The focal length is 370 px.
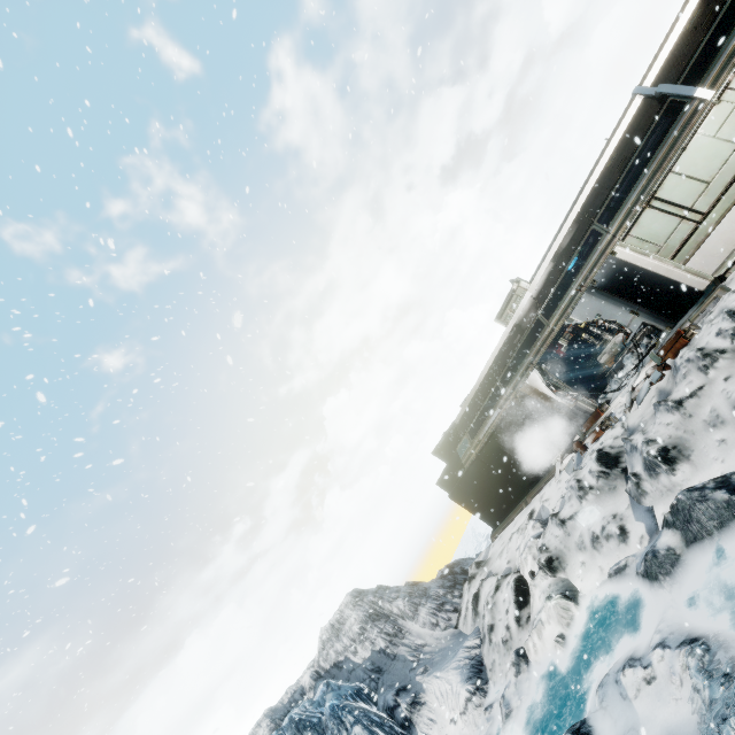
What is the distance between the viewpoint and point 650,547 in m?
8.09

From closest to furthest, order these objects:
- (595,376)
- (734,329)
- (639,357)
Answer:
(734,329) < (639,357) < (595,376)

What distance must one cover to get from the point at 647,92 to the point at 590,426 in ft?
35.6

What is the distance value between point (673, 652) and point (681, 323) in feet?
29.0

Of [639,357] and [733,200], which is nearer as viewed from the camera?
[733,200]

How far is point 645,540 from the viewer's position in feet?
28.2

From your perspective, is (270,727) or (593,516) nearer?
(593,516)

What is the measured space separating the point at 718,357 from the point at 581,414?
236 inches

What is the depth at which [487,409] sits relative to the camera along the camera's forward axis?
2441 centimetres

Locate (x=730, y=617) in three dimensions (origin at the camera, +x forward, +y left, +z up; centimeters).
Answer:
(596, -590, -405)

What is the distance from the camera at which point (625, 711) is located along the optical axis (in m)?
6.52

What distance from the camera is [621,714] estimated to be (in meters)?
6.55

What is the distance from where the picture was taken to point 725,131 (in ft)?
30.1

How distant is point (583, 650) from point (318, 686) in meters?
13.6

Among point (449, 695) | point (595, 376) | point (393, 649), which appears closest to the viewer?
point (449, 695)

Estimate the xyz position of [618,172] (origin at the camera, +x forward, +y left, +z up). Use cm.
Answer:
(1227, -838, 650)

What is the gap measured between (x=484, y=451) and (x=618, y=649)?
981cm

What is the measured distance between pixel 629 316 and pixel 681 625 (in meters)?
8.59

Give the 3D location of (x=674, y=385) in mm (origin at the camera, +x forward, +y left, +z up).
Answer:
(9664, -8079, -468)

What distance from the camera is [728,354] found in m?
8.28

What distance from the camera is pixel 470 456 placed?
1848 centimetres

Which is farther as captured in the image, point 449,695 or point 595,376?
point 595,376

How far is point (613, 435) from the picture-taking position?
11.6m
